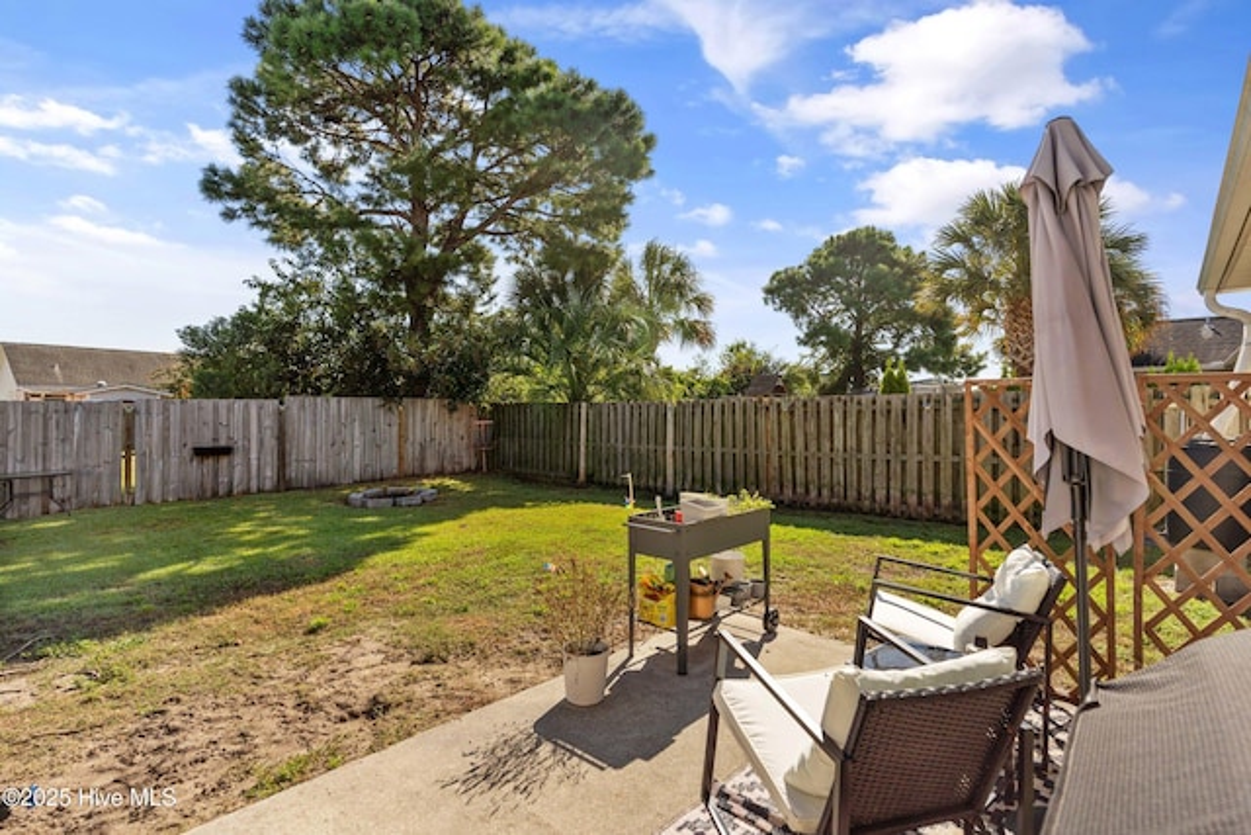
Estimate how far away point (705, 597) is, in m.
3.898
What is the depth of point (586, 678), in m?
2.951
